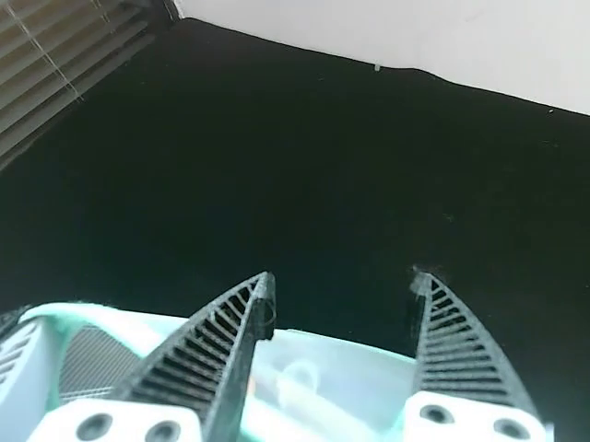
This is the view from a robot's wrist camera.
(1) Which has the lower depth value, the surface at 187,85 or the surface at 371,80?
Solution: surface at 371,80
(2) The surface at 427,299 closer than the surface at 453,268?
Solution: Yes
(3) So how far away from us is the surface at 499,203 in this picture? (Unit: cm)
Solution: 34.4
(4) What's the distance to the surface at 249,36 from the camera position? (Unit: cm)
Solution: 55.7
